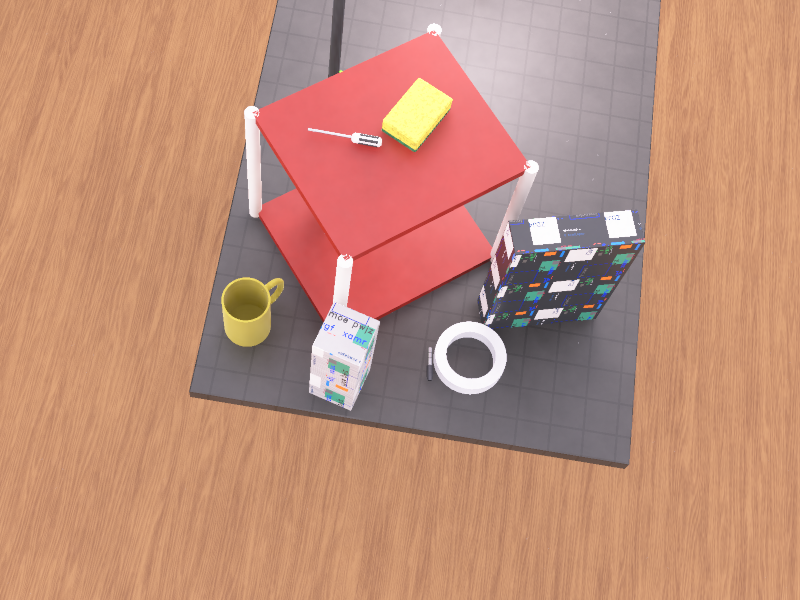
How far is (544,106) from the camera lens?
79.72 inches

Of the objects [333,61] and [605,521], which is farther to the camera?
[605,521]

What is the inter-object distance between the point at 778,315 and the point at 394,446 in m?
1.001

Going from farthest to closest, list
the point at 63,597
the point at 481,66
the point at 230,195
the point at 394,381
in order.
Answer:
1. the point at 230,195
2. the point at 63,597
3. the point at 481,66
4. the point at 394,381

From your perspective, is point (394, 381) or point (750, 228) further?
point (750, 228)

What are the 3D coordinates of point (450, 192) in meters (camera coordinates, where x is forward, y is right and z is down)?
(1.605, 0.068, -0.145)

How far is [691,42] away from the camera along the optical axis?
319.3 centimetres

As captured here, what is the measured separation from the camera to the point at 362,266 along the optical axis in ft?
6.110

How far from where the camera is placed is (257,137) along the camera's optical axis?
167.2cm

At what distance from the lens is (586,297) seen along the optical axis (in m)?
1.786

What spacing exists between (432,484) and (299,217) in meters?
0.971

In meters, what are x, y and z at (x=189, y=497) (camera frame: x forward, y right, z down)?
(2.596, -0.458, 0.429)

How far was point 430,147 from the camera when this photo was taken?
1629 mm

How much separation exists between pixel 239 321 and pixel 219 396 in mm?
133

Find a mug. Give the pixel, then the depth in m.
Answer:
(249, 306), 1.830 m

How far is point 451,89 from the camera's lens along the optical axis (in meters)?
1.669

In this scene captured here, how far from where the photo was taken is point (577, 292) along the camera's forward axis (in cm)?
176.1

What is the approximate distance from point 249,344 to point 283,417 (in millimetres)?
908
